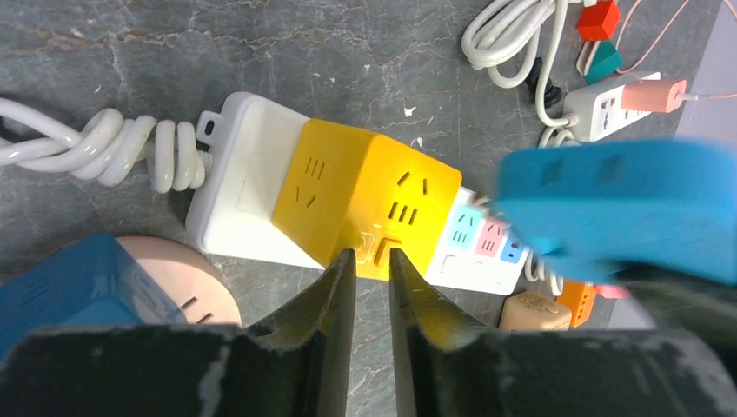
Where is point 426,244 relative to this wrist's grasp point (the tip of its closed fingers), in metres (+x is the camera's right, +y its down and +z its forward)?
(0.026, -0.002, 0.028)

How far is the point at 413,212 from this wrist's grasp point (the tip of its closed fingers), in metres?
0.031

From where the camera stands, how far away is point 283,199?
0.185 m

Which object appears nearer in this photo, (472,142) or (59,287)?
(59,287)

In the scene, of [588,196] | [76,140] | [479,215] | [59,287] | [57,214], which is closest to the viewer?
[588,196]

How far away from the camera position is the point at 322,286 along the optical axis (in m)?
0.103

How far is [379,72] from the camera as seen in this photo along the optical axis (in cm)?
24.0

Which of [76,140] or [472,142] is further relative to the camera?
[472,142]

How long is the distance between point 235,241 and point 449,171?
0.354ft

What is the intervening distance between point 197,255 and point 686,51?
2.307ft

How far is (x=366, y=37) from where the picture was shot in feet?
0.747

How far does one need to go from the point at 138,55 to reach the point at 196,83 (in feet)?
0.084

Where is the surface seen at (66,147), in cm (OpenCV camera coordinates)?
(-11.6, -2.4, 14.1)

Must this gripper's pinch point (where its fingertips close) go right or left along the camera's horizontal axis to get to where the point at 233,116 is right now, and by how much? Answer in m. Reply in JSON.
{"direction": "left", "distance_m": 0.063}

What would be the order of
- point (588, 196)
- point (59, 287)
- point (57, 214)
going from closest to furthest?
point (588, 196)
point (59, 287)
point (57, 214)

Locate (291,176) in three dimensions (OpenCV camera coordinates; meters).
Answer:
(-0.040, -0.016, 0.184)

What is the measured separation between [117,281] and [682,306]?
0.561 feet

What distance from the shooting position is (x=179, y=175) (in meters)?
0.162

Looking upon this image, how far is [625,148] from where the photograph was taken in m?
0.086

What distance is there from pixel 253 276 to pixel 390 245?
0.107 metres

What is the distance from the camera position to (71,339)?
0.114 feet

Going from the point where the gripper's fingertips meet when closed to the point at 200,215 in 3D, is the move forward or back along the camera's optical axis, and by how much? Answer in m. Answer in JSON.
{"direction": "forward", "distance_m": 0.026}

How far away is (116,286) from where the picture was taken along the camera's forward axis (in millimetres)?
114

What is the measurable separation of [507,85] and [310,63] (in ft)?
0.466

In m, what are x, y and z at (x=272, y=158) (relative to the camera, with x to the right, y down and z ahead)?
(-0.049, -0.025, 0.182)

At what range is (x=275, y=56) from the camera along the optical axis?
199 millimetres
